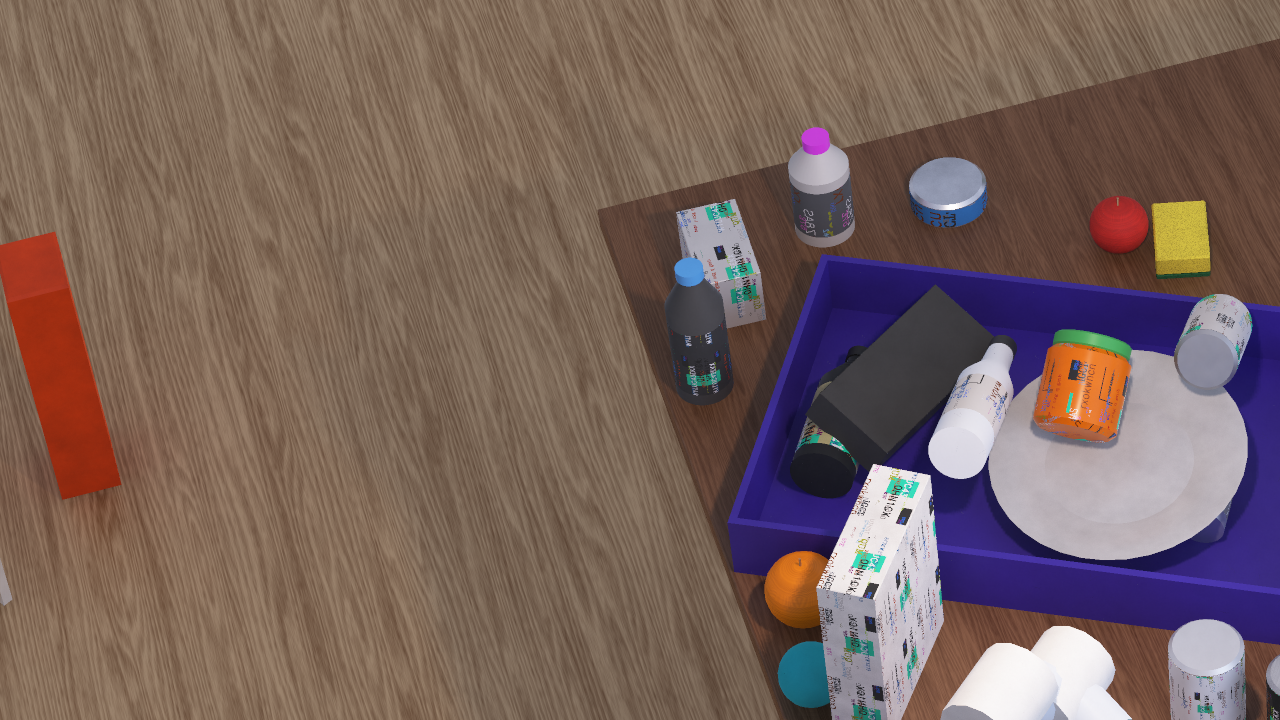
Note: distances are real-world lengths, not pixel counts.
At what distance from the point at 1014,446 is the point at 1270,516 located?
27.2 centimetres

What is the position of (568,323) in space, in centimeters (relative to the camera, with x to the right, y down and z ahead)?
(-9.5, -4.8, 627.9)

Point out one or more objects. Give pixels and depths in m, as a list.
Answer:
- sponge (1181, 240): 5.127 m
- can (1207, 672): 4.589 m

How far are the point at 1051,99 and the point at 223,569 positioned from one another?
132.7 cm

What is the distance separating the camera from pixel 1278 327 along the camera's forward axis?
4.988 metres

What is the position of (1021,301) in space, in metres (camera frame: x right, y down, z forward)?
(0.408, -0.063, 5.064)

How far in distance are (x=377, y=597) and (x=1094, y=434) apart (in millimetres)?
1386

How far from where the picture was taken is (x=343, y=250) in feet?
21.081

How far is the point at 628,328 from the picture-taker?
626.0 centimetres

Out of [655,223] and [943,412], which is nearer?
[943,412]

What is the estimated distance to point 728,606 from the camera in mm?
5892

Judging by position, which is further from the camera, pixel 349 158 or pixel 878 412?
pixel 349 158

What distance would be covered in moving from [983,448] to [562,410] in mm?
1450

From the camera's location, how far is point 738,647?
5.842 meters

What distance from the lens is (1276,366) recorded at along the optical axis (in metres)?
5.016

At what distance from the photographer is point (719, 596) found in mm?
5906

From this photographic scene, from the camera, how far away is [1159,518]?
4.829 metres

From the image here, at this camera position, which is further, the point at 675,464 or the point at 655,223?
the point at 675,464
